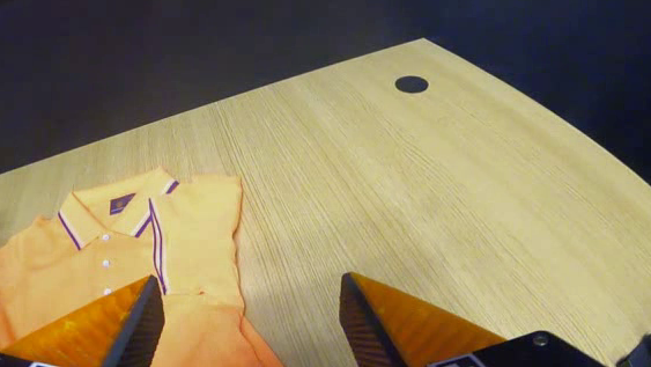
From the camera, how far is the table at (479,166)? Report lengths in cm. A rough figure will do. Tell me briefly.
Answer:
About 42 cm.
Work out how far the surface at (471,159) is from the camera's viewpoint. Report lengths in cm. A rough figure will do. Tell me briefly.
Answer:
Depth: 43 cm.
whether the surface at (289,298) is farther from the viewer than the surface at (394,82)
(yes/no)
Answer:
no
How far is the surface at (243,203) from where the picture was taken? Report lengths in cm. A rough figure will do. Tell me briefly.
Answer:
Depth: 41 cm.
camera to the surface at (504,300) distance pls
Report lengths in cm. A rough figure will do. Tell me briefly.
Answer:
Around 30 cm.
